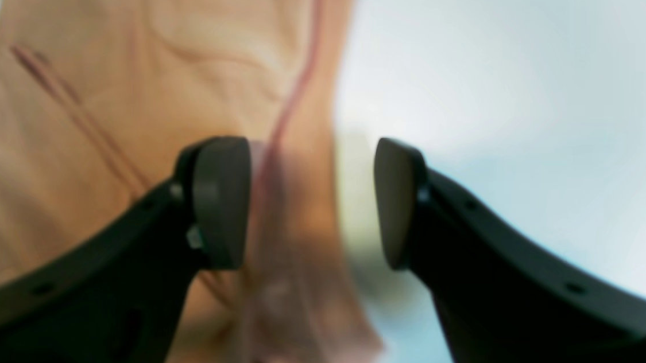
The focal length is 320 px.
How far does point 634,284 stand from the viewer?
0.111 metres

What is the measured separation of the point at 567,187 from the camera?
0.373 ft

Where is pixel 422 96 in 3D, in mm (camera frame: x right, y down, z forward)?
(38, -33, 123)

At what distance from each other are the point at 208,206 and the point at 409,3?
10.6cm

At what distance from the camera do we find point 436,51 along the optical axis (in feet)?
0.393

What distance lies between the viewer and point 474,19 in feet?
0.379

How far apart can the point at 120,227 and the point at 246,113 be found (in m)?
0.081

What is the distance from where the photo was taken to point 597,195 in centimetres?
11.2

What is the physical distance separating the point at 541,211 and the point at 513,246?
6.7cm

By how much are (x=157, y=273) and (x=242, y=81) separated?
9.4 cm

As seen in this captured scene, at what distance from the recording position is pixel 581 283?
0.179 ft

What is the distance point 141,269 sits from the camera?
6.6 centimetres

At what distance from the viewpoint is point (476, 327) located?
69mm

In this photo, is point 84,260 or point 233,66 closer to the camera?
point 84,260

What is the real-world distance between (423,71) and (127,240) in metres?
0.112

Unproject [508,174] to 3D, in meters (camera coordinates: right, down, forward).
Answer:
(0.068, -0.003, 0.118)

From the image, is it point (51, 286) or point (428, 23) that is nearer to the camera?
point (51, 286)

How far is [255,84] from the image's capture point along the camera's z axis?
0.138 m

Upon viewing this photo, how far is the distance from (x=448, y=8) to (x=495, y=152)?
2.21 inches

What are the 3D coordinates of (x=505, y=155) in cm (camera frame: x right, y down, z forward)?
(6.6, -1.0, 11.8)

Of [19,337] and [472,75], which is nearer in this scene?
[19,337]
